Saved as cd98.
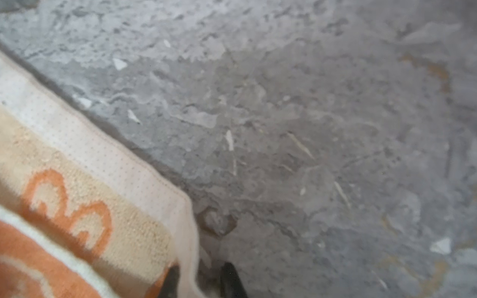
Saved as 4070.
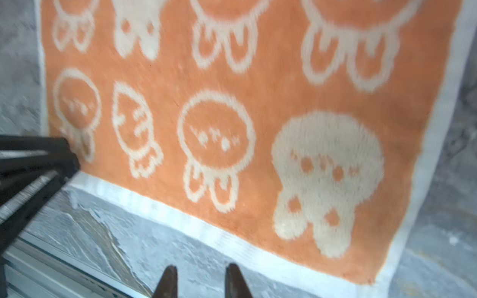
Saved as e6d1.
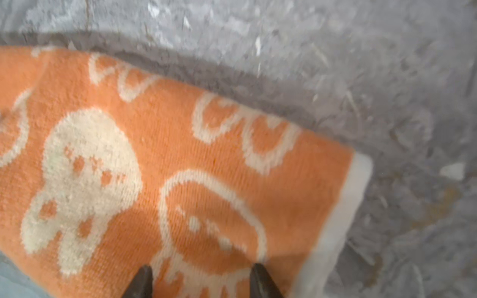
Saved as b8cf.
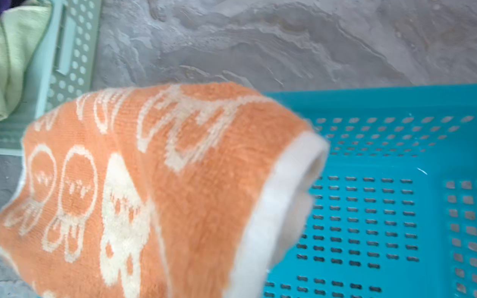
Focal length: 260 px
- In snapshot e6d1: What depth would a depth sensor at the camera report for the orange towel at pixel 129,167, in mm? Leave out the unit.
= 105
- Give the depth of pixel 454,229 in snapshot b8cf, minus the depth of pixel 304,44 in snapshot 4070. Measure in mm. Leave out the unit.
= 110
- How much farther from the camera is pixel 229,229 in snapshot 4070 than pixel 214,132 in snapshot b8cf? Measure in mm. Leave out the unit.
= 82
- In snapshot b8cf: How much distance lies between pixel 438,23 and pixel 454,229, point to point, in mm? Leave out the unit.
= 179
